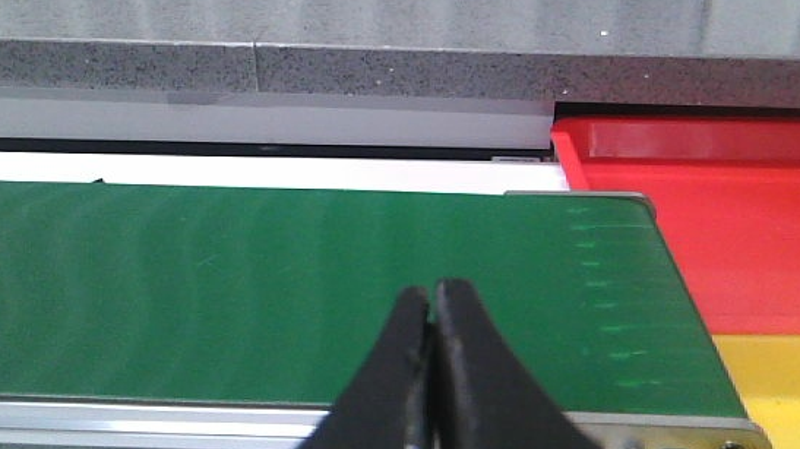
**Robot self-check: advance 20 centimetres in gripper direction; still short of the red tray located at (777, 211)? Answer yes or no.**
Yes.

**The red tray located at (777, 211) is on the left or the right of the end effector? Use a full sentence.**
Relative to the end effector, the red tray located at (777, 211) falls on the right.

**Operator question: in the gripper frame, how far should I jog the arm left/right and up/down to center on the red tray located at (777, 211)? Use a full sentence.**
The in-plane displacement from the gripper axis to the red tray located at (777, 211) amounts to 23.6 centimetres right and 14.4 centimetres down.

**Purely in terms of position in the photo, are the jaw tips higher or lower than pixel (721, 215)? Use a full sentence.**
The jaw tips are lower in the photo.

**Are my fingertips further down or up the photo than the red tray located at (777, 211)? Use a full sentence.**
In the photo, the fingertips appear further down.

